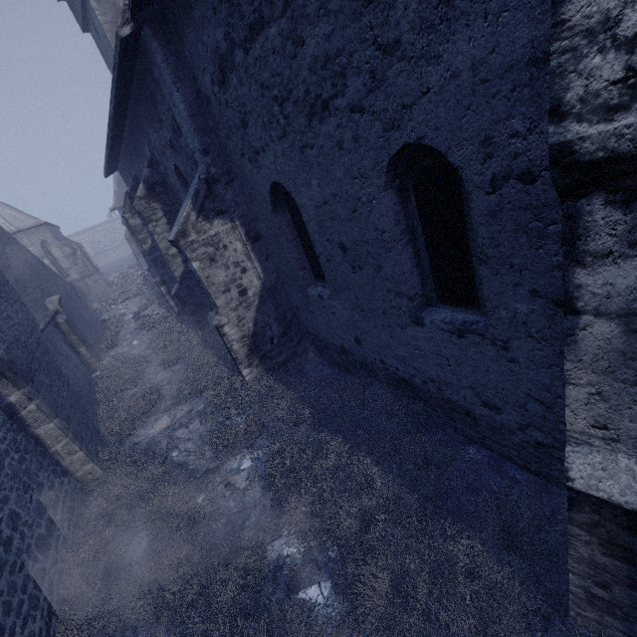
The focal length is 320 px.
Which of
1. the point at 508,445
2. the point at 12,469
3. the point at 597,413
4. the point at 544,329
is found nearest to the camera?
the point at 597,413

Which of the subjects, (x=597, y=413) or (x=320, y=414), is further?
(x=320, y=414)

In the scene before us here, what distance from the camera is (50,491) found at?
562 centimetres

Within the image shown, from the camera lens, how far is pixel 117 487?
5.96 meters

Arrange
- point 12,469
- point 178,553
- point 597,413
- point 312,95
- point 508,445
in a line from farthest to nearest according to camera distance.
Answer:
point 12,469
point 178,553
point 508,445
point 312,95
point 597,413

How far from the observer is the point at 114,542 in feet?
17.2

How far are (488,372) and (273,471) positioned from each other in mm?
3817

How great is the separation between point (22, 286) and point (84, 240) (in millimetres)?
81996

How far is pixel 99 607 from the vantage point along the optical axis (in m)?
4.09

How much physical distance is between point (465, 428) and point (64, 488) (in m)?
7.31

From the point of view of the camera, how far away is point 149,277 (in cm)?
2770

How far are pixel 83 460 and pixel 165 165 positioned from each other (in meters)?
7.38

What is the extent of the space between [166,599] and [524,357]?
518 centimetres

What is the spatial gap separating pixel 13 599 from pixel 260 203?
651 cm

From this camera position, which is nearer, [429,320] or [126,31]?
[429,320]

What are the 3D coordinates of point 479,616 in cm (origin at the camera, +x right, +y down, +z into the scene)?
(150, 278, 297)

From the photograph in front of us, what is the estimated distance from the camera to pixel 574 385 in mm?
1796

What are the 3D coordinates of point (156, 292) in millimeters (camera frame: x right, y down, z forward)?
(-11434, -1865, 22516)

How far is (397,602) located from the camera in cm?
323

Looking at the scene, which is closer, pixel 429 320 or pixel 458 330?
pixel 458 330

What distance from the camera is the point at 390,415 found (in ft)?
17.7

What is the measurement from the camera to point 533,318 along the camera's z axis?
2.92m

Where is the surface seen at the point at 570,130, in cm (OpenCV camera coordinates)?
(99, -73, 125)
